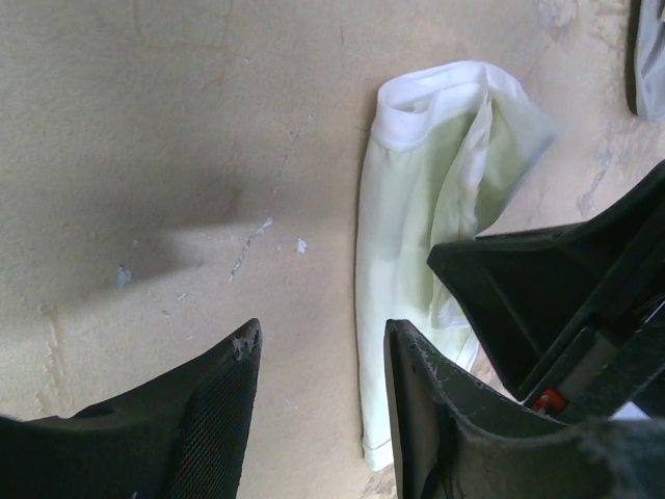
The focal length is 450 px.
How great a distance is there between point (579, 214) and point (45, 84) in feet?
1.179

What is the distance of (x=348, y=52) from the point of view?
0.173 m

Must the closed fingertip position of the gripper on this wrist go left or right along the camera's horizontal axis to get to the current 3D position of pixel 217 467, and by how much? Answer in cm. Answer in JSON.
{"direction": "left", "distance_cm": 2.4}

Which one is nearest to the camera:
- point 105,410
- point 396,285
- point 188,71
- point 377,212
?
point 105,410

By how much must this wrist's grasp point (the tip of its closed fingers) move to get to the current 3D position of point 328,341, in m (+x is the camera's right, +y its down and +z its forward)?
(-0.002, 0.021, 0.081)

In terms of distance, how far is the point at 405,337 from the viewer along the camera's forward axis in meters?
0.129

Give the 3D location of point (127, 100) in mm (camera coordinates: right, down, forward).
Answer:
(-61, -44, 135)

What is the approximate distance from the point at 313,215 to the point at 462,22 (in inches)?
4.43

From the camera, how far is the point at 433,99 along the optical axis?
196mm

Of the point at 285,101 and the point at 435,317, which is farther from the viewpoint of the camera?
the point at 435,317

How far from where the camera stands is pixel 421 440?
9.5 cm

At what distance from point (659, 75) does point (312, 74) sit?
31.1 cm

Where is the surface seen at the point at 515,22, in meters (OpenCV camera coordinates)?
(0.094, -0.116, 0.222)

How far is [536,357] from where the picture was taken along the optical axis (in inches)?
6.48

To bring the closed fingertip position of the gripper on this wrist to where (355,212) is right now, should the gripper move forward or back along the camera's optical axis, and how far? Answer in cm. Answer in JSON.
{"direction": "forward", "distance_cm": 5.8}

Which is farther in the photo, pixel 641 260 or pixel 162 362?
pixel 162 362

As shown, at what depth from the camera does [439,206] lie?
220 mm

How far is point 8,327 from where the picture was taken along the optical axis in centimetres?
14.0

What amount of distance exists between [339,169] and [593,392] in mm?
125

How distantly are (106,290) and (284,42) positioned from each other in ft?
0.342

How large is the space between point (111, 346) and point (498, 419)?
138 mm

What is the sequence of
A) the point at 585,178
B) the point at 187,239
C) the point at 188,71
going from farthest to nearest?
the point at 585,178 → the point at 187,239 → the point at 188,71

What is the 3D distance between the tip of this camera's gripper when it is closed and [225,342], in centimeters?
4.0

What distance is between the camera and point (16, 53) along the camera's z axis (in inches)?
4.61

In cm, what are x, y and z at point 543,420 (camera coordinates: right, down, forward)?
(3.5, 2.8, 7.2)

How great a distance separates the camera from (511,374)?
168mm

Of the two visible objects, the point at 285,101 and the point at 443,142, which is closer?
the point at 285,101
